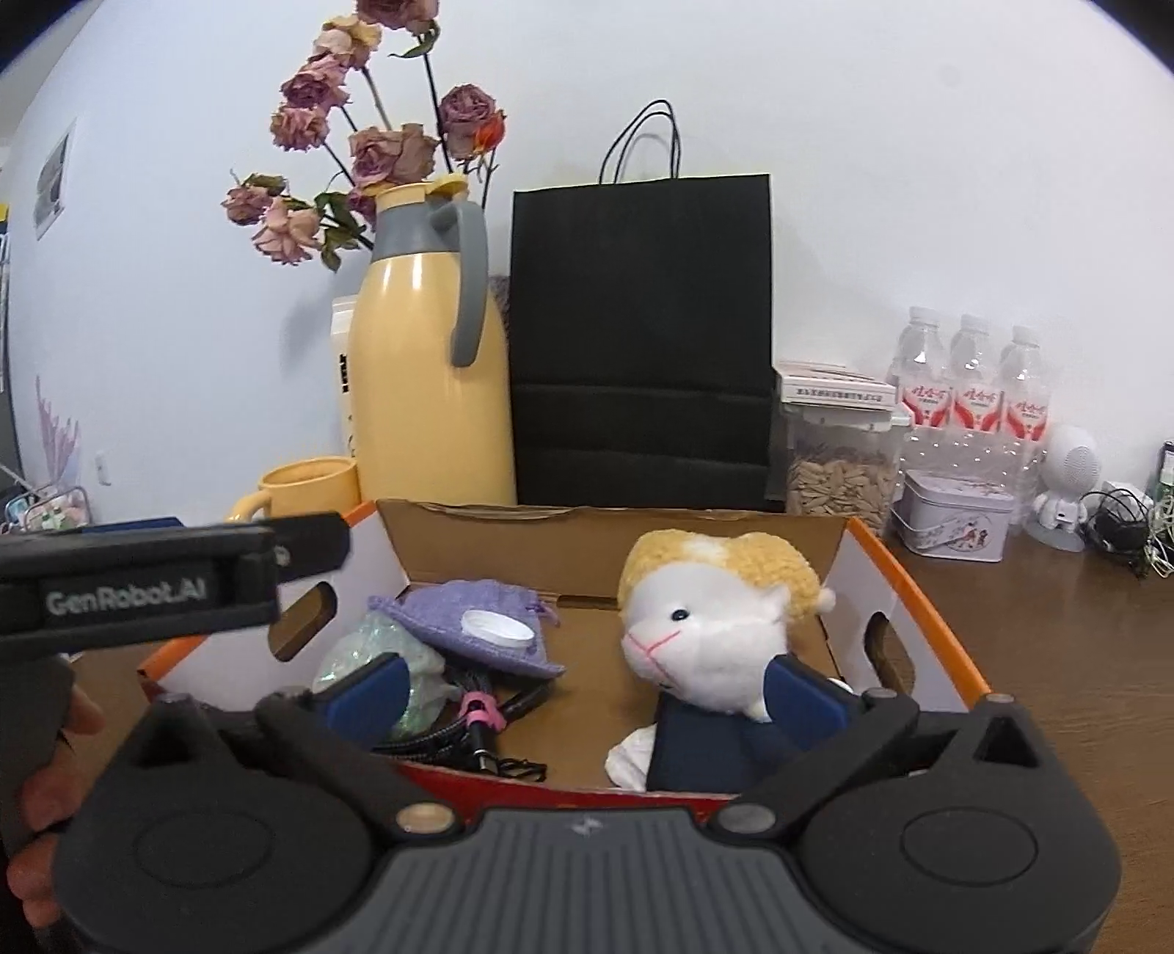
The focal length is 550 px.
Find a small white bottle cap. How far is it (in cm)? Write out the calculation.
Pixel: (507, 630)
Edge pixels: (462, 617), (532, 642)
Span in the image = sqrt((532 - 462)^2 + (642 - 617)^2) = 74 px
Actual span: about 4.2 cm
Distance = focal length * actual span / span in the image = 550 * 4.2 / 74 = 31.2 cm
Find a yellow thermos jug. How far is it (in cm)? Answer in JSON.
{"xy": [425, 349], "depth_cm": 38.0}
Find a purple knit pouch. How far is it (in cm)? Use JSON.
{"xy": [470, 594], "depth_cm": 34.3}
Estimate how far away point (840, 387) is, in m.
0.388
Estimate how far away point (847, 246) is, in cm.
47.0
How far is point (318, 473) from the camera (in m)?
0.481
